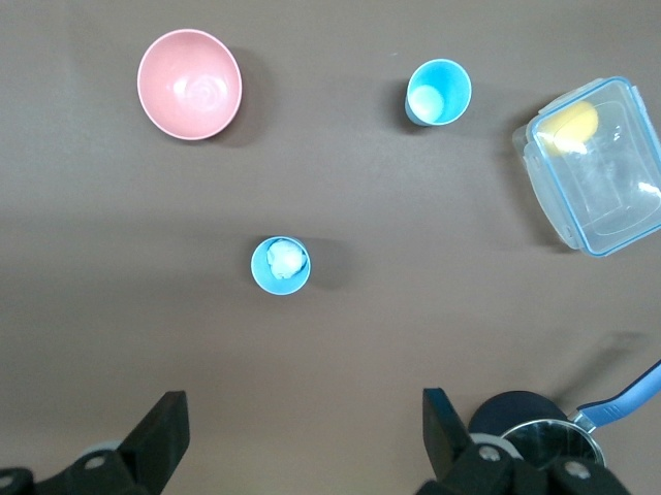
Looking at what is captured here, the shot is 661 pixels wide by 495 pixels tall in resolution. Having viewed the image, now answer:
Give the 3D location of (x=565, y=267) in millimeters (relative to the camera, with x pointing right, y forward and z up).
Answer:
(345, 589, -28)

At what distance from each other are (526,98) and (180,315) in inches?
23.43

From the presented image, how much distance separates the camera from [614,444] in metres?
0.631

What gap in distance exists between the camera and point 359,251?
1.939 feet

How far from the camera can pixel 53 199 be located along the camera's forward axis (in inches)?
23.06

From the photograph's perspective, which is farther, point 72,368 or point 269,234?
point 72,368

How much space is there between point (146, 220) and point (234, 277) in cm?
15.6

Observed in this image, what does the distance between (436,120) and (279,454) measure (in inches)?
22.46

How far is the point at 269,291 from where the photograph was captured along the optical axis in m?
0.569

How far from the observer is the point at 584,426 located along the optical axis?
0.552 meters

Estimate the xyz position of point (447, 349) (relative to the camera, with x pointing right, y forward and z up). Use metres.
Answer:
(0.176, 0.613, -0.154)

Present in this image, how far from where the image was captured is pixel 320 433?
641mm

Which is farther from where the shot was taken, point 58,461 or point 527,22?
point 58,461

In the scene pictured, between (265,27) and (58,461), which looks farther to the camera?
(58,461)

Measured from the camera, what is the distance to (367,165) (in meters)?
0.571

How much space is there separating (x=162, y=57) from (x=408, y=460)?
699 mm

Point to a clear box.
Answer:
(604, 175)

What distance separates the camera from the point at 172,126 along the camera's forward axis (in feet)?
1.752
